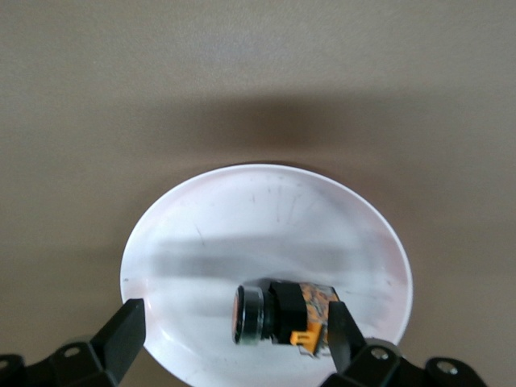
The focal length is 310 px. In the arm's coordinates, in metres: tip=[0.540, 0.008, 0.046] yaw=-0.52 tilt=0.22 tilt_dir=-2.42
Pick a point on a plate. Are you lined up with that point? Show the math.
Plate: at (234, 226)
Spot straight below the gripper: (247, 261)
Gap right in the image ≈ -0.008 m
Gap up in the image ≈ 0.026 m
Image right, in the arm's axes = (cos(yaw), sin(yaw)) = (cos(-0.52), sin(-0.52)) = (0.868, -0.497)
Image up, in the arm's axes = (-sin(yaw), cos(yaw)) = (0.497, 0.868)
Move = gap right · image right + gap up · image up = -0.008 · (0.868, -0.497) + 0.026 · (0.497, 0.868) = (0.006, 0.027) m
Goal = tip + move = (0.540, 0.008) + (0.006, 0.027) = (0.546, 0.035) m
Distance to move = √(0.006² + 0.027²) = 0.028 m
Lined up (within 0.02 m)? 0.028 ≥ 0.02, so no
